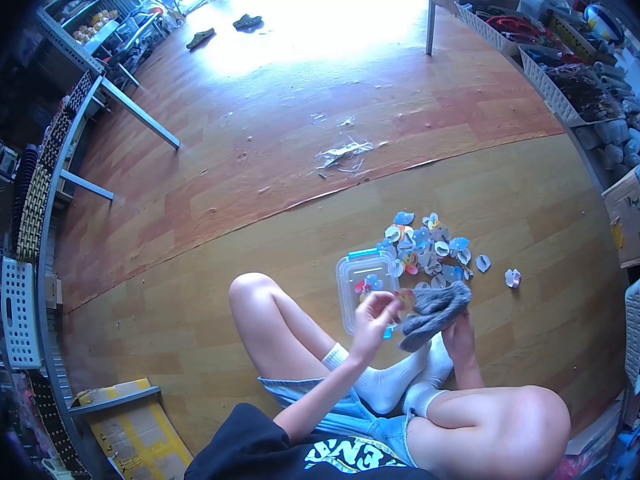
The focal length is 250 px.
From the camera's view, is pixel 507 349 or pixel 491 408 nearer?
pixel 491 408

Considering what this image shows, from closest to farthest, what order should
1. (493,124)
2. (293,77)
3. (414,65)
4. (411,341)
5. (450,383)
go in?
(411,341)
(450,383)
(493,124)
(414,65)
(293,77)

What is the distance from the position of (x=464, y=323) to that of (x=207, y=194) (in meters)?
0.815

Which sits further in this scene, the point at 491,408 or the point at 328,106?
the point at 328,106

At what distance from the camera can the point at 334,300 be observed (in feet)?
2.013

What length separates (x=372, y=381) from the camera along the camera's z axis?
0.484 metres

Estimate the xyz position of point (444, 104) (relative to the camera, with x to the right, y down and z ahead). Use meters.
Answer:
(0.408, -0.456, 0.650)

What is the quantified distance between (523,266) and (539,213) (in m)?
0.181

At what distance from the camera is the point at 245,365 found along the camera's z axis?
615 millimetres

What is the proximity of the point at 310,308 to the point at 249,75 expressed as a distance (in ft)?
3.227

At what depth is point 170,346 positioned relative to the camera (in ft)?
2.213

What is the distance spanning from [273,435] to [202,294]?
21.44 inches

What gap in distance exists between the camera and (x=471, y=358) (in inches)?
13.37

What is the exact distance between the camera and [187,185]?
31.92 inches

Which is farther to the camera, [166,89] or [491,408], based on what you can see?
[166,89]

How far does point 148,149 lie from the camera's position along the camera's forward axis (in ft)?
3.102

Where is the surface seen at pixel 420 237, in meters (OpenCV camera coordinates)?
(0.245, -0.007, 0.568)

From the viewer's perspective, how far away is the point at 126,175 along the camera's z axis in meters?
0.944

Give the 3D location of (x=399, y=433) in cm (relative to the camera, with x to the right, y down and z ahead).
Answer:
(13.4, 34.0, 31.4)

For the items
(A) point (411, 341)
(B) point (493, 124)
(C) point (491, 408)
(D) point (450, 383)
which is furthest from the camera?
(B) point (493, 124)

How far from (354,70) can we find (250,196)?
2.014 ft

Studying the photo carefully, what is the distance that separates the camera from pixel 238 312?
505 millimetres

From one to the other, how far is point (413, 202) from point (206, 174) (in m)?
0.689
